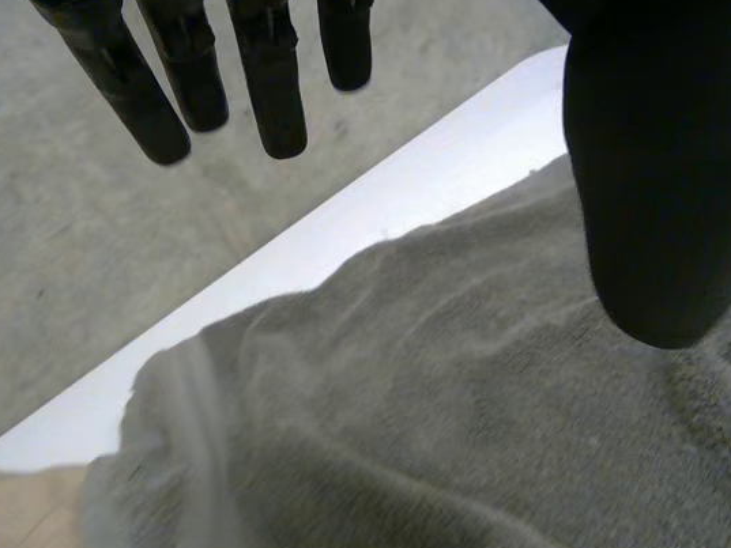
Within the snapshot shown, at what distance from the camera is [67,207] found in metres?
0.513

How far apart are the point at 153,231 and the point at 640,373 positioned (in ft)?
1.604

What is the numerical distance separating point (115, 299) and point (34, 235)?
0.102 metres

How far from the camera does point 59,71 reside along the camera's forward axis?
473mm

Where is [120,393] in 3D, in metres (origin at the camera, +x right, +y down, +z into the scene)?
(-0.222, 0.108, 0.478)

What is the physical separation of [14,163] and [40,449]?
0.259 meters

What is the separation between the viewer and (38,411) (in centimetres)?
53.2

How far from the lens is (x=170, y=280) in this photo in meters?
0.597

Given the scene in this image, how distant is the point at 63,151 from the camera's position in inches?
19.56

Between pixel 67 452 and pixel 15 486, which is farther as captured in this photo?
pixel 67 452

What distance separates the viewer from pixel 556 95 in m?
0.681

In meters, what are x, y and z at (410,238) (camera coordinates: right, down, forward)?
(0.036, -0.029, 0.431)

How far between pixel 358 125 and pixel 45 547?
1.845ft

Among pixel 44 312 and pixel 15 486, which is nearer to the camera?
pixel 15 486

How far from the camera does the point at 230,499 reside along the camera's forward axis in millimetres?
279

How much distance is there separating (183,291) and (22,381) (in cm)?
18.2

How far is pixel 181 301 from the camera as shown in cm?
61.0

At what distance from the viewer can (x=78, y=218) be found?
0.523 meters

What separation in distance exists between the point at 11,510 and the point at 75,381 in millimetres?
298

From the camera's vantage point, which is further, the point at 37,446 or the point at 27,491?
the point at 37,446

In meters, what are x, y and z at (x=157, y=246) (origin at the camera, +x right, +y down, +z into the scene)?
(-0.227, -0.030, 0.578)
